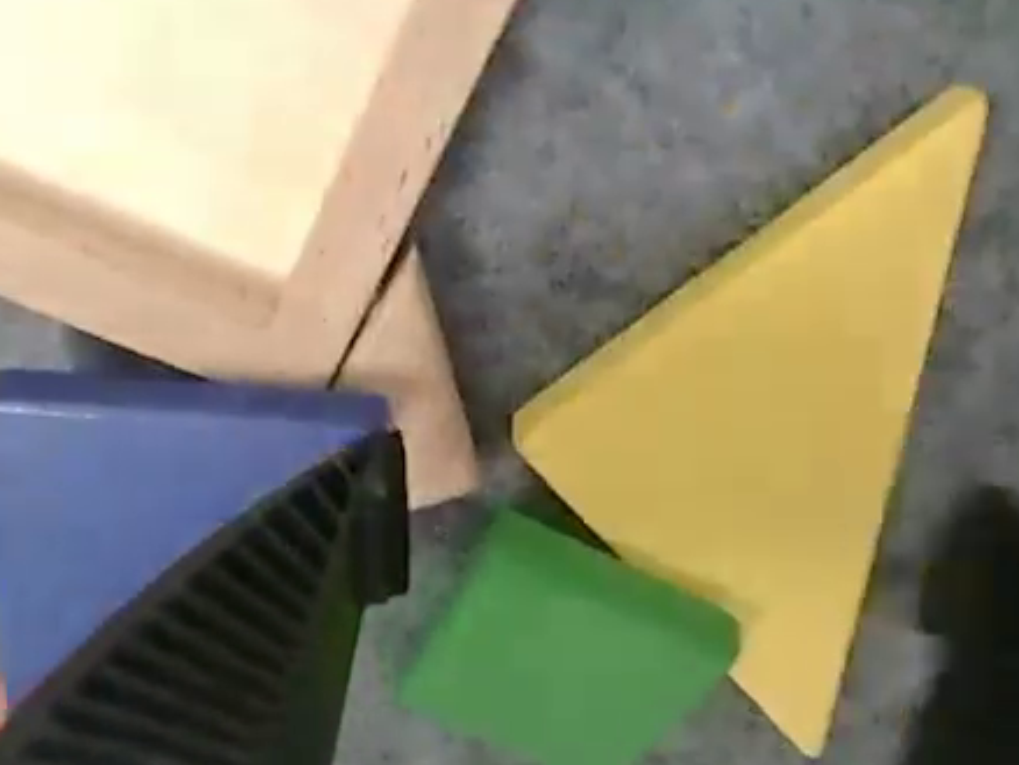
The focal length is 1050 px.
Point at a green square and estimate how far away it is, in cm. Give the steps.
Position in the image: (566, 656)
Opposite edges: (449, 603), (686, 715)
Size in pixels = √((686 - 449)² + (715 - 603)²) = 262 px
True size ≈ 3.7 cm
Distance = focal length × true size / size in pixels = 1050 × 3.7 / 262 = 14.8 cm
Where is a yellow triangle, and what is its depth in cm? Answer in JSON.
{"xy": [775, 405], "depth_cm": 13.2}
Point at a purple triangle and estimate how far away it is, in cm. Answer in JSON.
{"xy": [136, 491], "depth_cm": 12.4}
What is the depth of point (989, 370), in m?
0.139
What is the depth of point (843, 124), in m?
0.126
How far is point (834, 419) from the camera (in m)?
0.133
